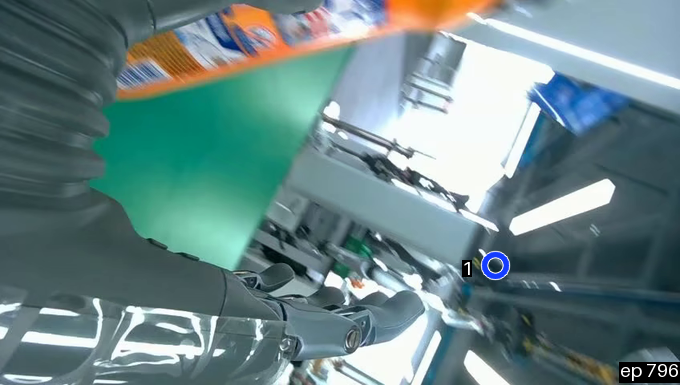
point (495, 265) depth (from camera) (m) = 1.72
